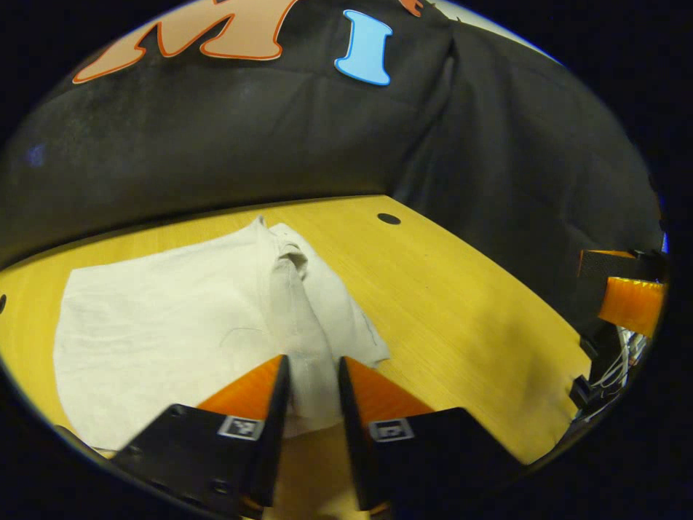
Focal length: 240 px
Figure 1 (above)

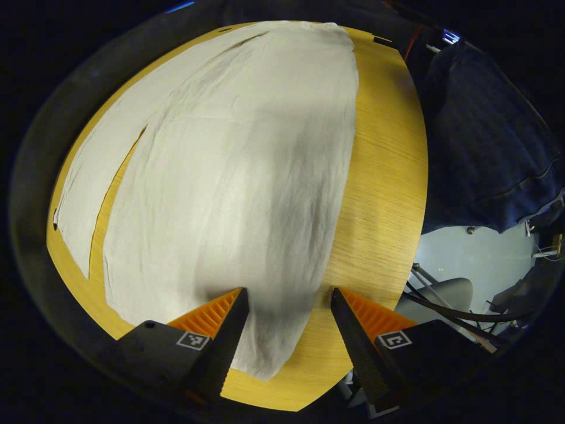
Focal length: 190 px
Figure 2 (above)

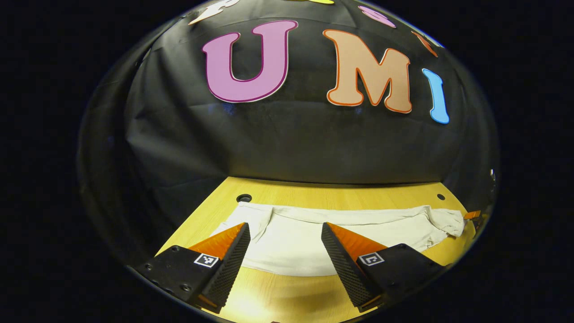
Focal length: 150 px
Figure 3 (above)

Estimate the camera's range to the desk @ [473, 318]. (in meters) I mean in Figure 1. about 0.274 metres
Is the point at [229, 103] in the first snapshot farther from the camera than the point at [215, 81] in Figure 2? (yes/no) yes
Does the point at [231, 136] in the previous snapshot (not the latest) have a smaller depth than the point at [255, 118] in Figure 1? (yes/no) yes
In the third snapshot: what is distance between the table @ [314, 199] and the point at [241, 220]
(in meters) about 0.231 metres
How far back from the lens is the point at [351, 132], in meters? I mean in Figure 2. about 0.156 metres
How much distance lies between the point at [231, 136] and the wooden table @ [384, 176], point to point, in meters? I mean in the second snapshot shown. about 0.149 metres
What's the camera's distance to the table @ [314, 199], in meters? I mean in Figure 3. about 0.437 metres
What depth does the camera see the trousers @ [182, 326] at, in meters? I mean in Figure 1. about 0.155 metres
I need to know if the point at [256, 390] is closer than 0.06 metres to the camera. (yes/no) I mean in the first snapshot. no
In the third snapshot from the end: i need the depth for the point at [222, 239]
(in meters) about 0.251 metres
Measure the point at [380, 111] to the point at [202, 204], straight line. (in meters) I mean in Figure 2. about 0.214 metres
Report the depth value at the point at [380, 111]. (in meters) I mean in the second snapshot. about 0.161 metres
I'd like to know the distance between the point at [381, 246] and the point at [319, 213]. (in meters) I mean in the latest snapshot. about 0.298 metres
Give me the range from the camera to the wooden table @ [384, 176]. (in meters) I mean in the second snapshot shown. about 0.154 metres
